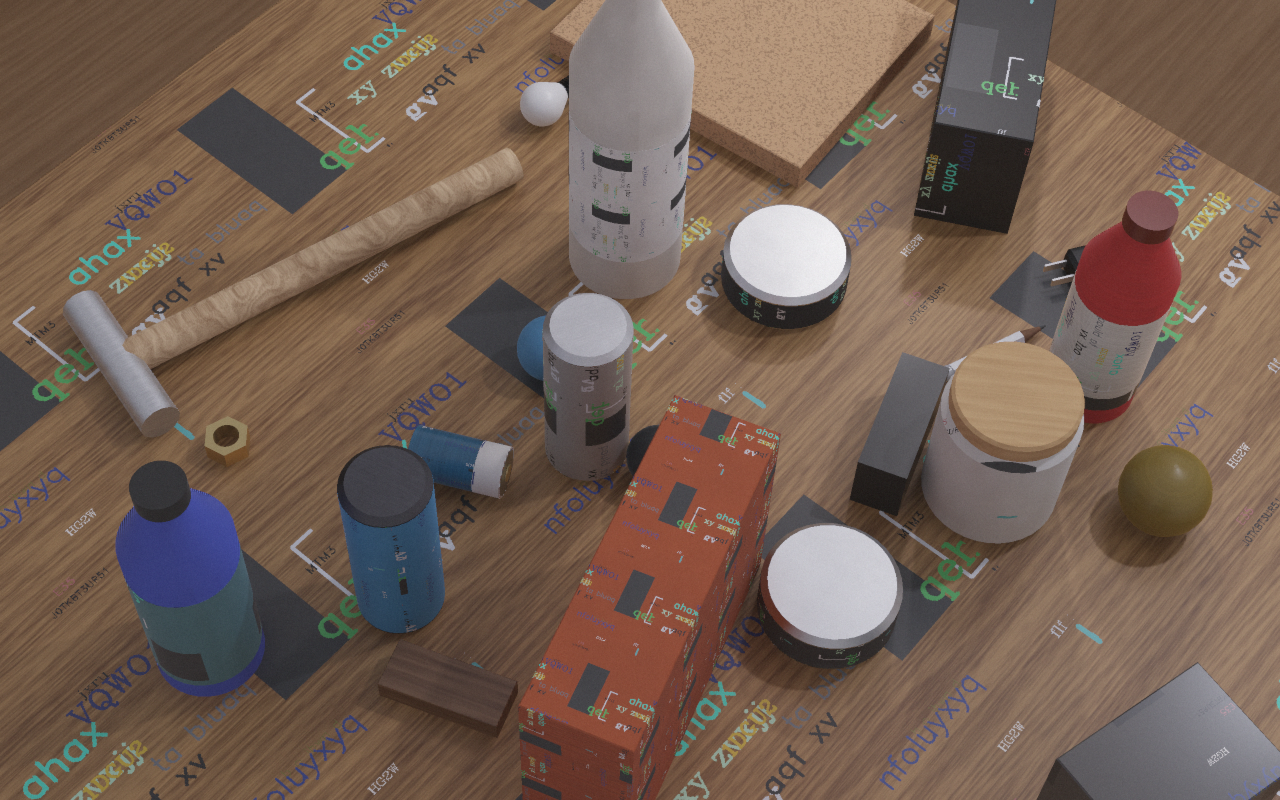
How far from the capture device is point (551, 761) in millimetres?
1066

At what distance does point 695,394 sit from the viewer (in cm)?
131.7

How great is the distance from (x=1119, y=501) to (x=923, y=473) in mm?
121

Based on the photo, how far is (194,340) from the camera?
1311 millimetres

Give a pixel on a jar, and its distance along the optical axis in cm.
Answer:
[1003, 442], 117.4 cm

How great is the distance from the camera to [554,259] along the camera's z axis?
4.512 ft

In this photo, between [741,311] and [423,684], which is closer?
[423,684]

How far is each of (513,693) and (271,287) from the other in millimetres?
330

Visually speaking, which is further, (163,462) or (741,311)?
(741,311)

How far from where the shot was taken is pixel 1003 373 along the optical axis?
3.940ft

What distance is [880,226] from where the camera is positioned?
1.40 m

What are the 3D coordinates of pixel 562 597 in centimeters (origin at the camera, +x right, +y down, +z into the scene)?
(-4.7, 12.0, 123.1)

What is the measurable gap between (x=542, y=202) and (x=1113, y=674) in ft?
1.64

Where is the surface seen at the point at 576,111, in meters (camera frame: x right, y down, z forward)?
(-0.039, -0.175, 1.232)

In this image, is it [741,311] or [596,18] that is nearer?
[596,18]

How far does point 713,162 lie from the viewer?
4.683 ft

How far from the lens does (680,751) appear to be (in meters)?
1.18

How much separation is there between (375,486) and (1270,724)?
54.3 centimetres
